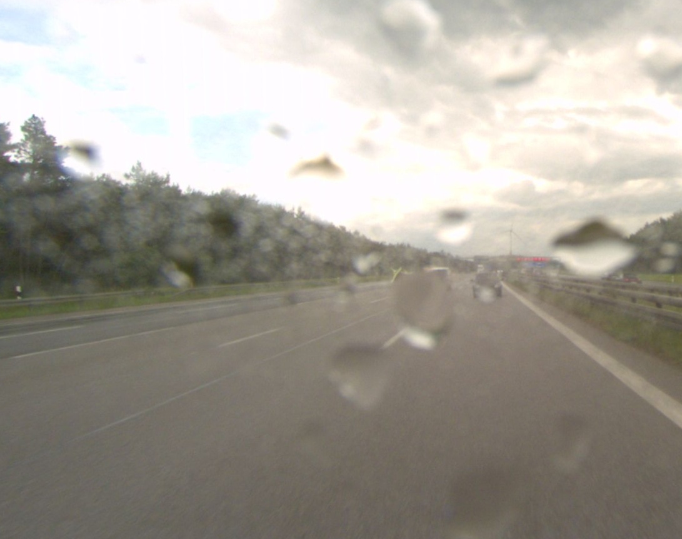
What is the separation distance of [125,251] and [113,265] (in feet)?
23.2

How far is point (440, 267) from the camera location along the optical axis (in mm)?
44448

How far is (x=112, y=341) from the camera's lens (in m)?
17.1

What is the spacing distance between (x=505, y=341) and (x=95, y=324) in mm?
15849

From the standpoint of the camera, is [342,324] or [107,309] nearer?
[342,324]

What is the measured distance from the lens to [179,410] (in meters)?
7.82

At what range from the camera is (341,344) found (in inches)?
529

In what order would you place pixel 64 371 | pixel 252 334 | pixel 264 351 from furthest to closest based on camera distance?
pixel 252 334
pixel 264 351
pixel 64 371

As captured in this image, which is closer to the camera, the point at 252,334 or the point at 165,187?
the point at 252,334

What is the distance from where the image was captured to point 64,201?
173ft

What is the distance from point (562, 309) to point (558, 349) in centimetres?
935

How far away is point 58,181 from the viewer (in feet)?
179

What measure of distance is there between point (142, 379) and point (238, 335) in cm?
652

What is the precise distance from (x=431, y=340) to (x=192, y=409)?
22.0 ft

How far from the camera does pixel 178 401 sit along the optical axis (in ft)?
27.5

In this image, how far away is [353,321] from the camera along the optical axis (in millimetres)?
19047

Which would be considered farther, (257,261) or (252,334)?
(257,261)

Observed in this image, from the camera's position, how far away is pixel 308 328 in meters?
17.8

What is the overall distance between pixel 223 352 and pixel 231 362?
179 centimetres

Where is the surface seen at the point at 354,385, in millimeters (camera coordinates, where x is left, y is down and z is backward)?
(-291, 1708, -8552)

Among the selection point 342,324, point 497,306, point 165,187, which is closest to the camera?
point 342,324

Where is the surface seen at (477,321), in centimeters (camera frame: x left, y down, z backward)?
(-427, 162, -1692)

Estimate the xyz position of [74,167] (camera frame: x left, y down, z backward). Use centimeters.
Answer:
(2098, -842, -5442)
